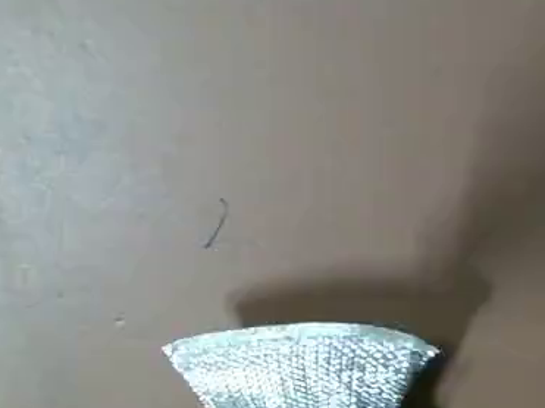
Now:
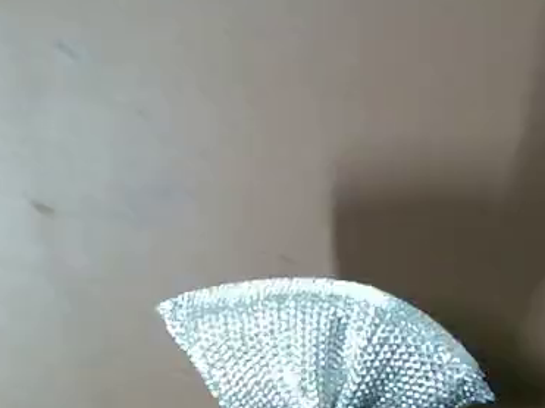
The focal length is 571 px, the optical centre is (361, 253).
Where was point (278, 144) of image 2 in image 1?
[191, 63]
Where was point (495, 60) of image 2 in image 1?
out of view
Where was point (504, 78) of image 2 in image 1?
[420, 0]
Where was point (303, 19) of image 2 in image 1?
out of view
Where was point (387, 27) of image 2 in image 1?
out of view
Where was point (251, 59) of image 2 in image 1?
out of view
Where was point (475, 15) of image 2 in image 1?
out of view
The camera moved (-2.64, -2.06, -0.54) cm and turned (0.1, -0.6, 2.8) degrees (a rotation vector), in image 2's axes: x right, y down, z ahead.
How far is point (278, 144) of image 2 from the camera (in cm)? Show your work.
Same point in image 1: (191, 63)
Lens distortion: small
Without the rotation = (191, 63) rotated by (-0.1, 0.6, -2.8) degrees = (189, 73)
Parallax in x = 189 − 278 = -89 px
Pixels from centre = 189 − 361 = -172 px
Depth = (focal length × move right − pixels from centre × move ahead) ÷ parallax = (571 × (-2.64) − (-172) × (-0.54)) ÷ (-89) = (-1507.44 − 92.88) ÷ (-89) = -1600.32 ÷ (-89) = 18.0 cm
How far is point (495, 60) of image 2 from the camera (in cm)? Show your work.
Same point in image 1: out of view, so can't triangulate
Depth ≈ 16.1 cm
